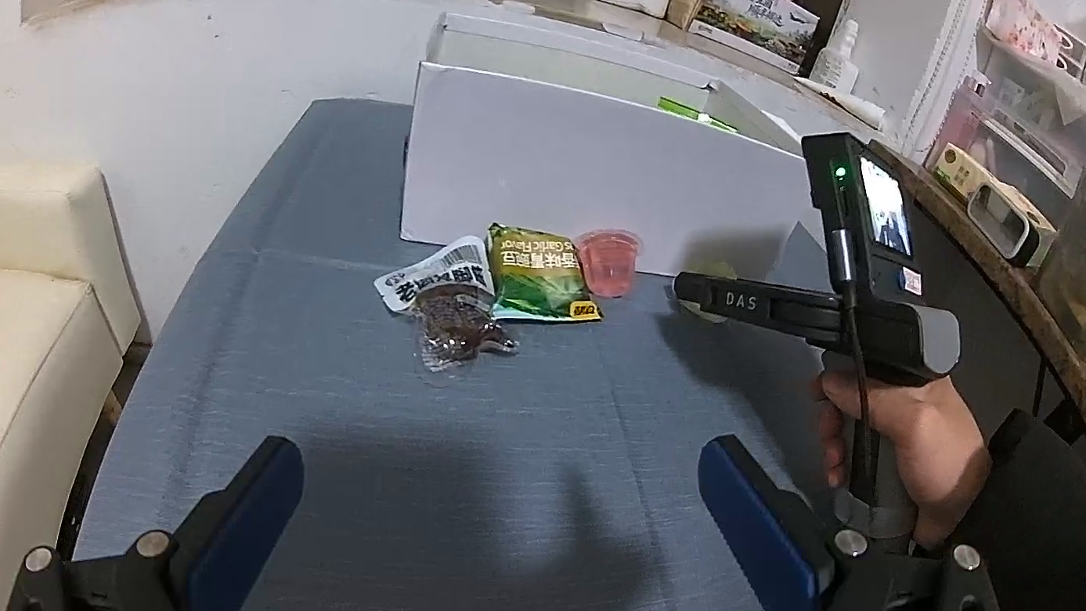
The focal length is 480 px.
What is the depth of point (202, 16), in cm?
42.7
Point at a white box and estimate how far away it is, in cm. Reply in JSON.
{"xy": [502, 148], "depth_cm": 27.0}
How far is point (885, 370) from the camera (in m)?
0.159
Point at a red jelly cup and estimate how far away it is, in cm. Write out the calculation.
Pixel: (606, 254)
Edges: (607, 229), (607, 297)
Apparent size = 297 - 229 = 68 px
True size: about 4.4 cm
Distance from the camera = focal length * true size / apparent size = 480 * 4.4 / 68 = 31.1 cm
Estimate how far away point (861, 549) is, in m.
0.058
